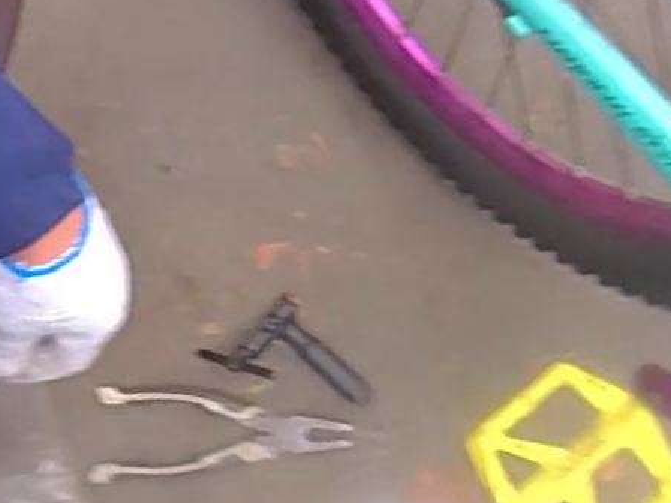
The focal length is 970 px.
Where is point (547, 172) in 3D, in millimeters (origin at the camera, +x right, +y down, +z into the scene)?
(148, -55, 675)

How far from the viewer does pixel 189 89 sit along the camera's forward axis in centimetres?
79.8

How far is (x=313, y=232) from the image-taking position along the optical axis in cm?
79.1

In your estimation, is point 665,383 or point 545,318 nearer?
point 665,383

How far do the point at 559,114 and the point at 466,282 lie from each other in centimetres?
16.3

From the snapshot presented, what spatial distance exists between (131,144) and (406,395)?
0.304m

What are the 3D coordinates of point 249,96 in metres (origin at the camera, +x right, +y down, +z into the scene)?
(-0.071, -0.128, 0.800)

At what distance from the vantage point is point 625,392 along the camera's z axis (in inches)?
22.76

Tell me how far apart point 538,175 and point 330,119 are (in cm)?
19.8

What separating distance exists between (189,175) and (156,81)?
82mm

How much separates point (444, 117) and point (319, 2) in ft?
0.453

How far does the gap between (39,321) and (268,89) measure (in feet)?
1.113

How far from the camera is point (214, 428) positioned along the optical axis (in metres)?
0.759

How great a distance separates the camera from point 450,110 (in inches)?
28.85

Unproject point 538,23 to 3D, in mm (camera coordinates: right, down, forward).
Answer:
(100, -113, 475)

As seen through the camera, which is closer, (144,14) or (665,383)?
(665,383)

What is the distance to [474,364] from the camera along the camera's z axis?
77.3 cm

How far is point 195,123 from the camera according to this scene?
80.0cm

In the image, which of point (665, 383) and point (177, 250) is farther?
point (177, 250)

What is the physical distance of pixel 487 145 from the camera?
71.8 cm

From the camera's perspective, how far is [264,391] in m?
0.775
